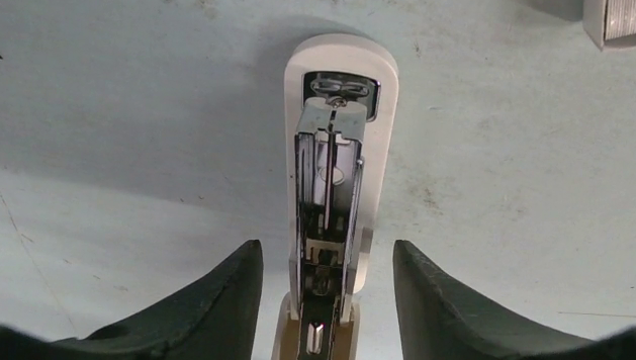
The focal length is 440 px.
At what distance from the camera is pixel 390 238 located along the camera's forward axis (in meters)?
0.161

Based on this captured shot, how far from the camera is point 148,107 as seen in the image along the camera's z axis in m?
0.138

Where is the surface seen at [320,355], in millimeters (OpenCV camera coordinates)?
(1, 59, 144)

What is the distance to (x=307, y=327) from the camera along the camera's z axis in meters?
0.142

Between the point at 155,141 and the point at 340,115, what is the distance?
0.240 ft

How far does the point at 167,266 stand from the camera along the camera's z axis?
19.9cm

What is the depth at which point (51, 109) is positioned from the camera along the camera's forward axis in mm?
146

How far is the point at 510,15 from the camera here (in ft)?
0.332

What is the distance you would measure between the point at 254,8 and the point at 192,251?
0.113m

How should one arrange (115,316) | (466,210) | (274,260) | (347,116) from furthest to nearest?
(115,316) > (274,260) > (466,210) > (347,116)

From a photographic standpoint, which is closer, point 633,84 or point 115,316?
point 633,84

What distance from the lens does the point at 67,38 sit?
12.6 centimetres

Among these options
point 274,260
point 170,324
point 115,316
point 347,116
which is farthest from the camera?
point 115,316

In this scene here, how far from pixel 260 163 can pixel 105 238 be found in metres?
0.092

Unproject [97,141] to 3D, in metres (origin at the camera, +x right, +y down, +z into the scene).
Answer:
(-0.076, -0.013, 0.152)

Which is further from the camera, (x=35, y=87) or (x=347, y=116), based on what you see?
(x=35, y=87)

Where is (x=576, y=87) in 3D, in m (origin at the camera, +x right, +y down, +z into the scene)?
(0.067, -0.024, 0.110)

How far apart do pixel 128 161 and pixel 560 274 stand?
0.164 meters

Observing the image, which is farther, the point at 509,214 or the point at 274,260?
the point at 274,260

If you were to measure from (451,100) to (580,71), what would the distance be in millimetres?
32

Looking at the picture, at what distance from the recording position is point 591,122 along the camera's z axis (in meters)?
0.116

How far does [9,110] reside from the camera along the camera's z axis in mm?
149

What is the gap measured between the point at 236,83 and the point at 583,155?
10.3cm
